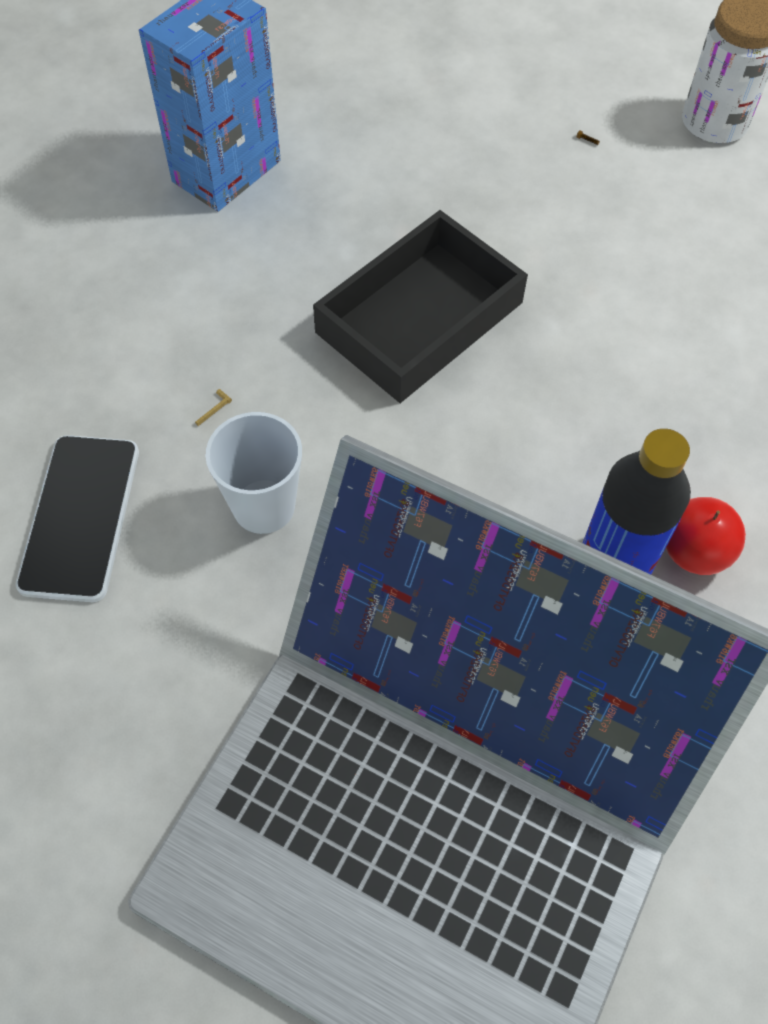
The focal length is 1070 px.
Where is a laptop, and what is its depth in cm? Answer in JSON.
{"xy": [453, 765], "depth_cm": 74.8}
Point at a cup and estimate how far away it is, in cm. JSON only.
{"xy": [256, 466], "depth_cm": 85.1}
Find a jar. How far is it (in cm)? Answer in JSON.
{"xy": [729, 72], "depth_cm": 98.5}
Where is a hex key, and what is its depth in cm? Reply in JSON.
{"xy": [215, 408], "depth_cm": 89.9}
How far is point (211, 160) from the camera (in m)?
0.96
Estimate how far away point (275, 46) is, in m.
1.12
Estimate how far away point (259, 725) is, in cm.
76.1
